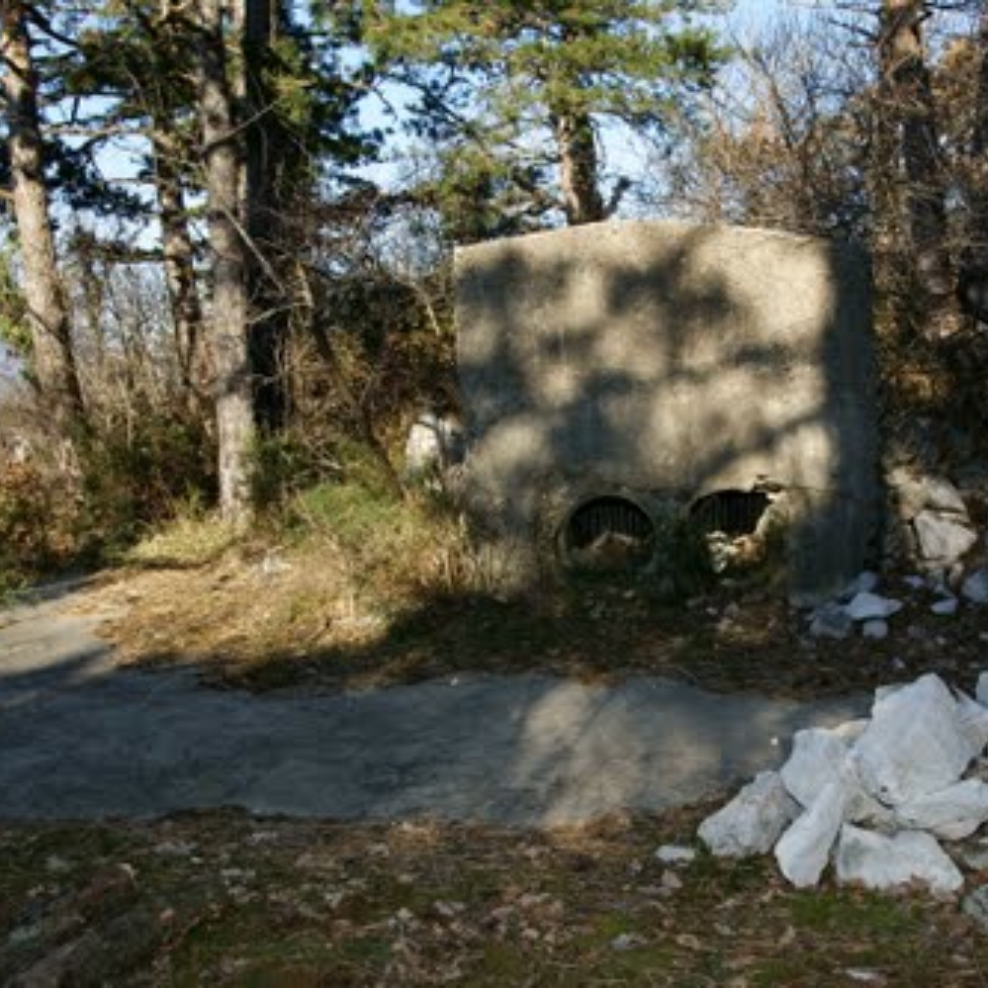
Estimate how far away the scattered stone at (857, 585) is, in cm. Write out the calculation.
Endpoints: (841, 591), (879, 579)
True size: about 25.3 cm
Size in the image = sqrt((879 - 841)^2 + (591 - 579)^2) = 40 px
Focal length: about 1130 px
Depth = focal length * true size / size in the image = 1130 * 25.3 / 40 = 714.7 cm
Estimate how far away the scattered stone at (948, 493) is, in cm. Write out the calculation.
Endpoints: (923, 493), (962, 493)
True size: about 25.8 cm
Size in the image = 962 - 923 = 39 px
Depth = focal length * true size / size in the image = 1130 * 25.8 / 39 = 747.5 cm
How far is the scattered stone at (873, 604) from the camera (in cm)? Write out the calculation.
Endpoints: (844, 608), (902, 603)
True size: about 35.2 cm
Size in the image = sqrt((902 - 844)^2 + (608 - 603)^2) = 58 px
Depth = focal length * true size / size in the image = 1130 * 35.2 / 58 = 685.8 cm
